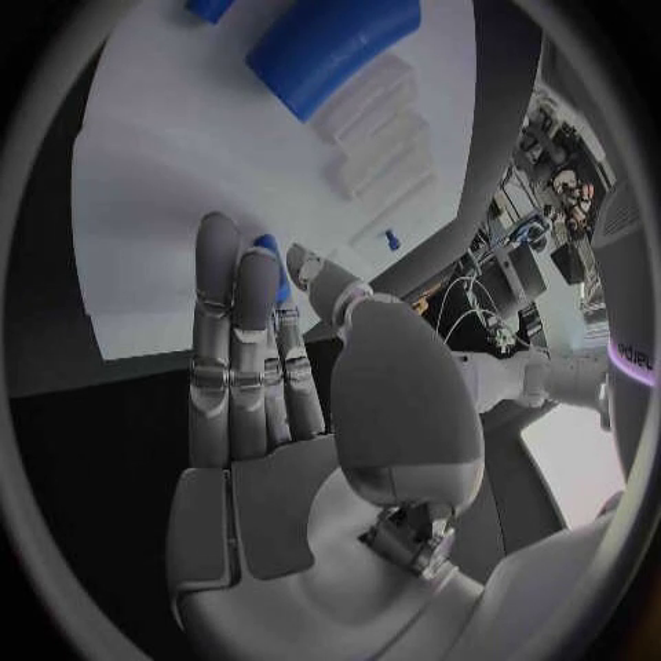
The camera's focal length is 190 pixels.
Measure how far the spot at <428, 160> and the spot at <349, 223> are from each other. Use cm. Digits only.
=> 9.4
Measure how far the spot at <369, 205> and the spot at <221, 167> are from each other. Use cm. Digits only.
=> 13.1
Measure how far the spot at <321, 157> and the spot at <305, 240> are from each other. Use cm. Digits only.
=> 7.1
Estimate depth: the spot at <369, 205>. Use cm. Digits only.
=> 16.0
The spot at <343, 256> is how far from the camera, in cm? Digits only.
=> 22.2
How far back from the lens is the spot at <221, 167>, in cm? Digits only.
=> 7.8
